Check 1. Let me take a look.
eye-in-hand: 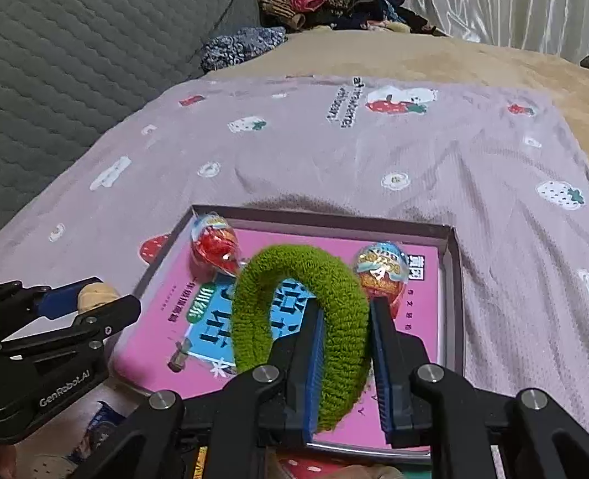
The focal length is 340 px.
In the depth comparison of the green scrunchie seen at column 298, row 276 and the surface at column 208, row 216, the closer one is the green scrunchie seen at column 298, row 276.
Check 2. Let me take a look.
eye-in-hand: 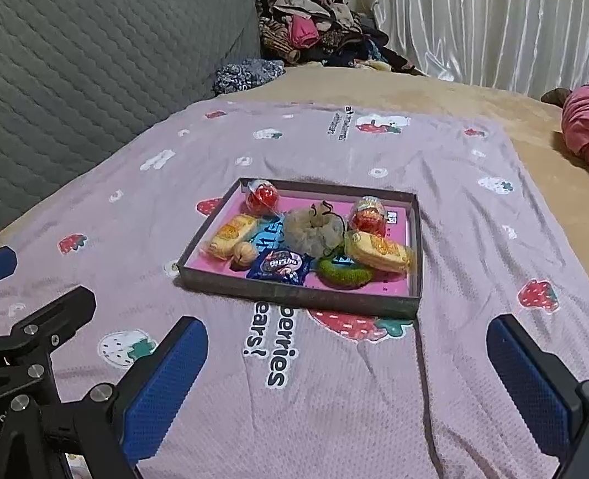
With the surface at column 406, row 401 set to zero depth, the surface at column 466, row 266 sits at 0.139 meters.
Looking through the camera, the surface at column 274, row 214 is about 0.529 meters away.
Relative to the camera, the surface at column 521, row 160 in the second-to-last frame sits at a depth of 0.415 meters.
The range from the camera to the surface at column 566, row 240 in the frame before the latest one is 0.299 meters.
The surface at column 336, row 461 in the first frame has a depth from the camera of 0.210 meters.
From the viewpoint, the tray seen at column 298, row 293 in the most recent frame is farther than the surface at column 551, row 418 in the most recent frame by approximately 0.330 meters.
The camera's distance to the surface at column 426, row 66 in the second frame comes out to 2.074 meters.
